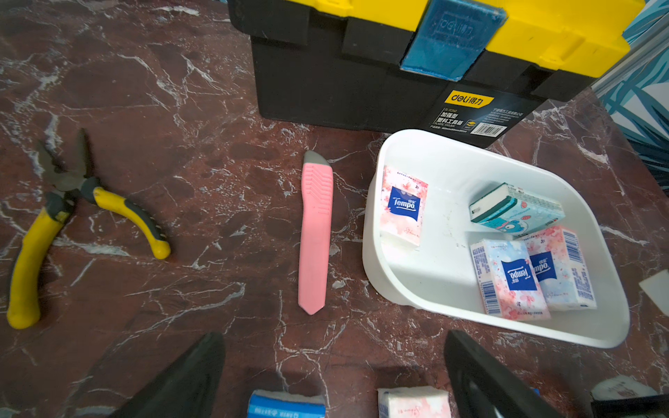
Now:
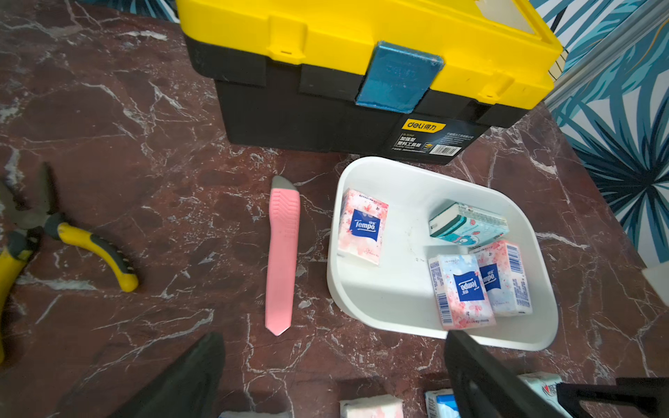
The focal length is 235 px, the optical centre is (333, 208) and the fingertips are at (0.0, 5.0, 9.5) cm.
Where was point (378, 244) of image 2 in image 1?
[419, 224]
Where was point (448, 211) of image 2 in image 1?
[494, 193]
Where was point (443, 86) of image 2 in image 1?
[501, 46]
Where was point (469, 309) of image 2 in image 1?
[520, 299]
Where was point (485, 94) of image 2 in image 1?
[548, 58]
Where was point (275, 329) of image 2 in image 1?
[308, 307]
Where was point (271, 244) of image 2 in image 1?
[305, 220]
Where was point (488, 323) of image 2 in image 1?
[542, 316]
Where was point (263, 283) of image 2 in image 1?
[296, 259]
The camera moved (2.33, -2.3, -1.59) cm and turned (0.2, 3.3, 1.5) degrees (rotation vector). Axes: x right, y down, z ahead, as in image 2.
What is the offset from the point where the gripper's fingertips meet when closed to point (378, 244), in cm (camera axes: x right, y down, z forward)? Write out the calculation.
Same point in image 1: (419, 224)
Lens distortion: small
Without the rotation = (419, 224) rotated by (-0.2, -3.3, -1.5) degrees = (404, 222)
Disparity in x = 404 - 378 = 26 px
Pixels from centre = 404 - 333 = 71 px
Depth = (focal length × move right - pixels from centre × move ahead) / disparity = (235 × 2.33 - 71 × (-1.59)) / 26 = (547.55 - (-112.89)) / 26 = 660.44 / 26 = 25.4 cm
Right of the camera ≈ 4.9 cm
Down from the camera ≈ 3.6 cm
Offset = (right, down, depth) - fingertips = (4.9, 3.6, 25.4) - (0.0, 5.0, 9.5) = (4.9, -1.4, 15.9) cm
Between the fingers? no
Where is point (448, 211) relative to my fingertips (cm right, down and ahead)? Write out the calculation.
Same point in image 1: (494, 193)
Lens distortion: small
Without the rotation = (494, 193) rotated by (-0.2, -3.3, -1.5) degrees = (474, 190)
Disparity in x = 474 - 448 = 26 px
Pixels from centre = 474 - 333 = 141 px
Depth = (focal length × move right - pixels from centre × move ahead) / disparity = (235 × 2.33 - 141 × (-1.59)) / 26 = (547.55 - (-224.19)) / 26 = 771.74 / 26 = 29.7 cm
Right of the camera = (x - centre x) × depth / focal length = (448 - 333) × 29.7 / 235 = 14.5 cm
Down from the camera = (y - centre y) × depth / focal length = (211 - 208) × 29.7 / 235 = 0.4 cm
Offset = (right, down, depth) - fingertips = (14.5, 0.4, 29.7) - (0.0, 5.0, 9.5) = (14.5, -4.6, 20.2) cm
Between the fingers? no
